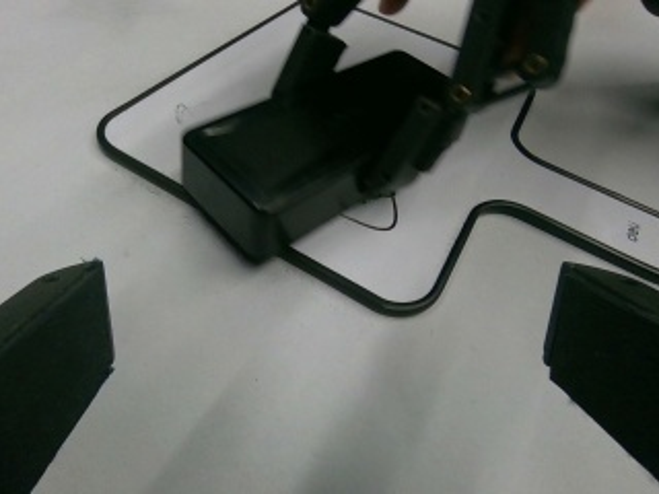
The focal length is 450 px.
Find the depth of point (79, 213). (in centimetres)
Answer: 16.4 cm
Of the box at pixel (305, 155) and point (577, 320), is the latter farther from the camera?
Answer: Nope
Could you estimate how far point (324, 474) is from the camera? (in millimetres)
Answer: 126 mm
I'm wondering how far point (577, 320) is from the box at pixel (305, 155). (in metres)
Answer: 0.101 m
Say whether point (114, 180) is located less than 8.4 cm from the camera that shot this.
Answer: Nope
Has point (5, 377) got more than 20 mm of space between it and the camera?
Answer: Yep
